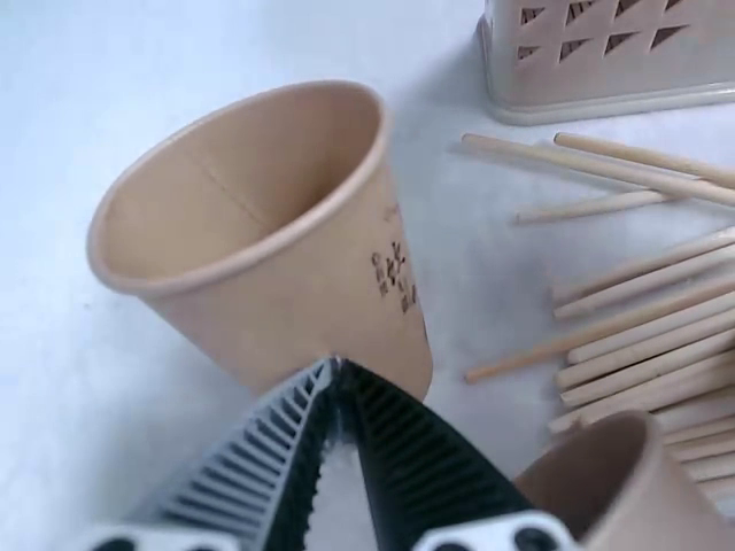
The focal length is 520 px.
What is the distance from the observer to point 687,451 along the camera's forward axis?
0.464ft

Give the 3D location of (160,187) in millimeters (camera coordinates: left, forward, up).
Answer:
(47, 126, 20)

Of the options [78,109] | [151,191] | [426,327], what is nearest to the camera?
[151,191]

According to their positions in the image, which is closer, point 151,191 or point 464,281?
point 151,191

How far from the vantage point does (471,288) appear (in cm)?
17.0

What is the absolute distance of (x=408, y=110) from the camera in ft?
0.65

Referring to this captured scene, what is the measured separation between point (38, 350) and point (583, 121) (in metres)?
0.21

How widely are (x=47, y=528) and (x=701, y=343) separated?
0.21 m

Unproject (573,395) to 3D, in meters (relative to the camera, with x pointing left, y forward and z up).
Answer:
(-0.064, 0.153, -0.037)

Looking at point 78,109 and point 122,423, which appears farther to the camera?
point 78,109

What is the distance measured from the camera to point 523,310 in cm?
16.5

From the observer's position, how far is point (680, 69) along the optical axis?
0.17 m

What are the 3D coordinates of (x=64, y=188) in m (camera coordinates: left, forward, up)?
(0.120, 0.217, 0.033)

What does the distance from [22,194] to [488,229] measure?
7.52 inches

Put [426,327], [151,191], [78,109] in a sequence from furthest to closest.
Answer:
1. [78,109]
2. [426,327]
3. [151,191]

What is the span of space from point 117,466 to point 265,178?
10.7 centimetres

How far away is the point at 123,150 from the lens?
0.22 meters

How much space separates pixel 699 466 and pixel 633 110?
11.5cm

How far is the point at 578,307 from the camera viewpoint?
0.528ft

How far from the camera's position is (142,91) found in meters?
0.23

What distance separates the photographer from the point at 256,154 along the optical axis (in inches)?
5.44

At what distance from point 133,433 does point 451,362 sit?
10.6cm

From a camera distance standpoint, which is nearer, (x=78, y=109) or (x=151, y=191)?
(x=151, y=191)
